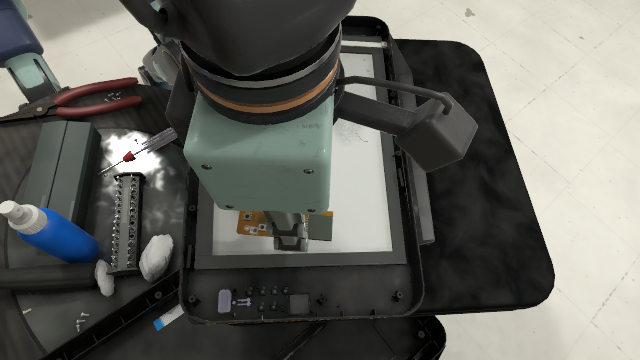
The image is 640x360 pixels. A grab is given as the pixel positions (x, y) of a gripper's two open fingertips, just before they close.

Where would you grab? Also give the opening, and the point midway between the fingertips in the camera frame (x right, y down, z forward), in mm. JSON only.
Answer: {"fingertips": [[137, 140], [138, 170]], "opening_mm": 53, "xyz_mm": [-278, -38, 558]}

